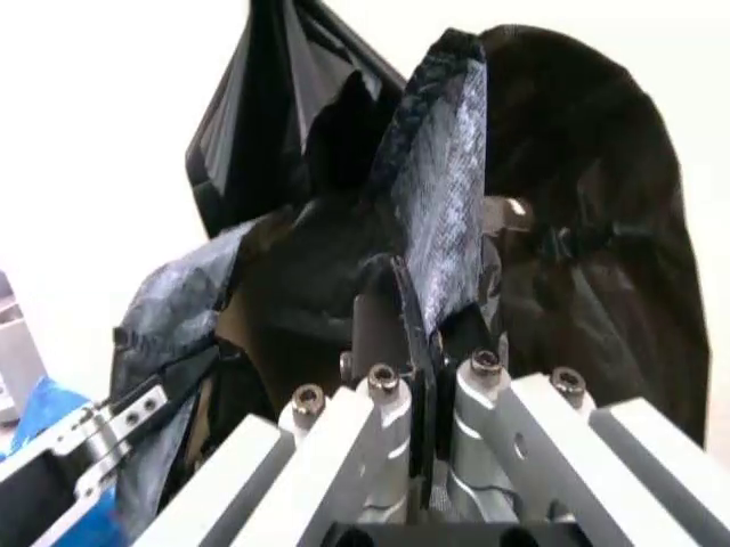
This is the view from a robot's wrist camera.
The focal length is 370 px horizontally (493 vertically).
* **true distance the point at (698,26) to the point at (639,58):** 0.05 m
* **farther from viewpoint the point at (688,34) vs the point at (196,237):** the point at (196,237)
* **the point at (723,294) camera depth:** 0.39 m
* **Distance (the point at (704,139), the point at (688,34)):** 0.08 m
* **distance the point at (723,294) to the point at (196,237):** 0.67 m
